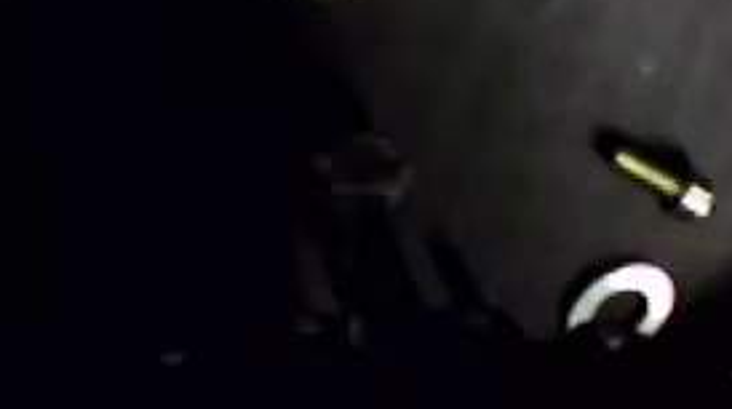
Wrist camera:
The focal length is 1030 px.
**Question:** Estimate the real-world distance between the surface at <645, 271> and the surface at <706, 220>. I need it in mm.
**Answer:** 17

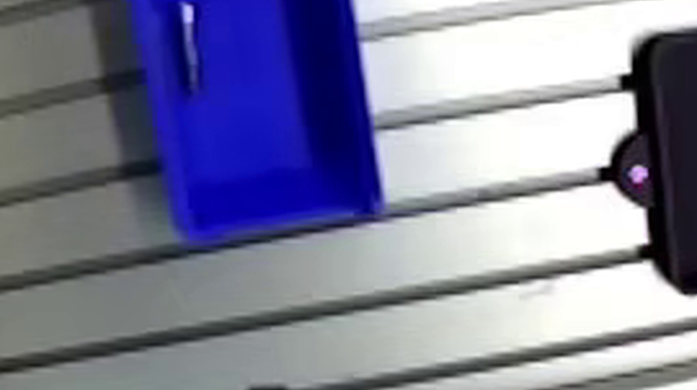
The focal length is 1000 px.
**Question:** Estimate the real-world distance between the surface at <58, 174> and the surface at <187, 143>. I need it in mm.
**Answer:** 79

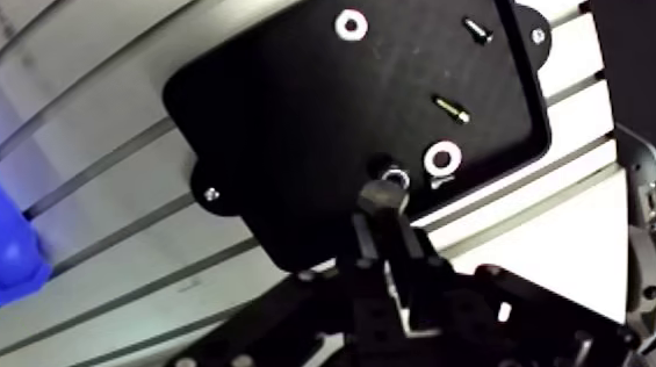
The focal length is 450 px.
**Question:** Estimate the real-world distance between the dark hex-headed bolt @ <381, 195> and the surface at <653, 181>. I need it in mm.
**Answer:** 269

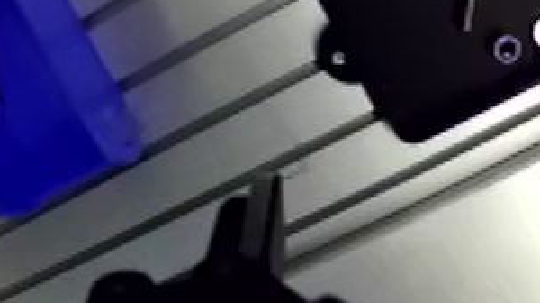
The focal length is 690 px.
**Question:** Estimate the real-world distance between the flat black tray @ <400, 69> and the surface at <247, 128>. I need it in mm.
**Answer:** 113

